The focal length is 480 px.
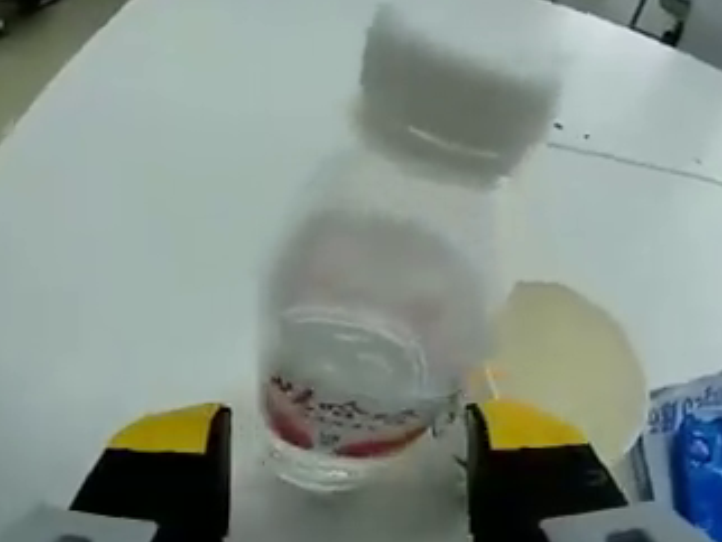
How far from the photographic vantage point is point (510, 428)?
0.283ft

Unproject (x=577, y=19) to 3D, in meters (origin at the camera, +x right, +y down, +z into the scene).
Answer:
(0.448, -0.495, 0.788)

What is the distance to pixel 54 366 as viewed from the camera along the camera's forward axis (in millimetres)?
184

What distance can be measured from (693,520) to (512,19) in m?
0.725

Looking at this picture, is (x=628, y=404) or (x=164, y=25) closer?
(x=628, y=404)

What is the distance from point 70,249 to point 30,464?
0.400ft

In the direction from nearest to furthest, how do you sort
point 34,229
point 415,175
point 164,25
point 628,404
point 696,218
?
point 415,175
point 628,404
point 34,229
point 696,218
point 164,25

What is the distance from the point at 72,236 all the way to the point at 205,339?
10.2cm

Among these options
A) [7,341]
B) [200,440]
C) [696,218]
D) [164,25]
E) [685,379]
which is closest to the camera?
[200,440]

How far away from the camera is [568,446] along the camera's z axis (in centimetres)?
7.7

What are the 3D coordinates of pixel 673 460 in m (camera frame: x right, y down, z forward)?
(0.159, 0.104, 0.192)

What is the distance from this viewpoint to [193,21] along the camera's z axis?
0.430 metres

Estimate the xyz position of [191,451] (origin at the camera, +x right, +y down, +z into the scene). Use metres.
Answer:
(-0.034, 0.038, 0.088)

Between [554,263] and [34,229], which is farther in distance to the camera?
[554,263]

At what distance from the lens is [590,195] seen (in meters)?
0.358

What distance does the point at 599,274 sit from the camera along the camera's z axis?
29.8cm

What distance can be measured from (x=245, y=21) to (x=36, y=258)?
0.358 m

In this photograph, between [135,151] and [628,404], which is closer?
[628,404]

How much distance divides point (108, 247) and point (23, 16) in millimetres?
2795

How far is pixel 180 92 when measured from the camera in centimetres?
33.9

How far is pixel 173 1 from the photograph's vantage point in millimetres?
460

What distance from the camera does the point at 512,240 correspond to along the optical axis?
303 mm

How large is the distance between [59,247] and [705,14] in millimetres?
1920
